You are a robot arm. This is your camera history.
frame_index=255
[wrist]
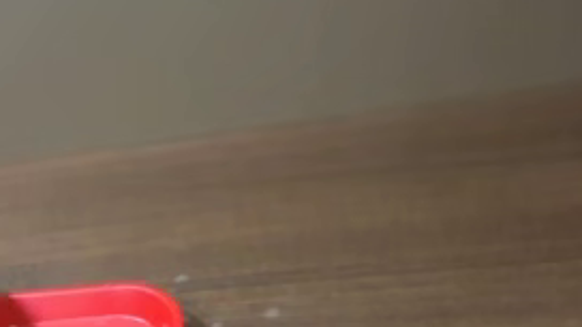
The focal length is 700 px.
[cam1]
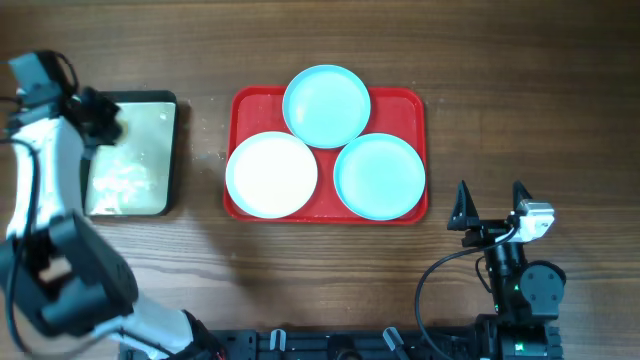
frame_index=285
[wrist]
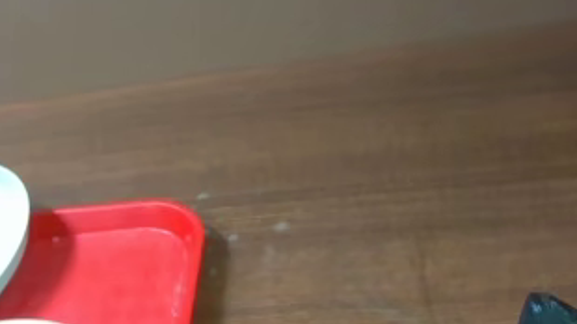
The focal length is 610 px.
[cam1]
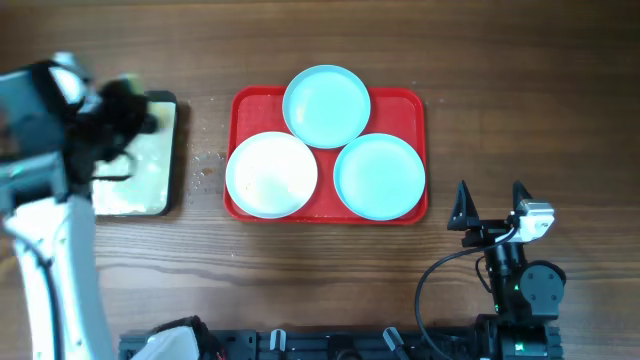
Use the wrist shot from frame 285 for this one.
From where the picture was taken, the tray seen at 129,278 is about 37.2cm away.
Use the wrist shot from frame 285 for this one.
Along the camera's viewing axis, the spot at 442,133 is 46.1cm out.
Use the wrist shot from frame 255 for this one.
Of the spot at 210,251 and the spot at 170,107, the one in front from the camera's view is the spot at 210,251.
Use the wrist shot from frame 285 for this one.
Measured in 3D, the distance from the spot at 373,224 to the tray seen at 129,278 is 15.4cm.
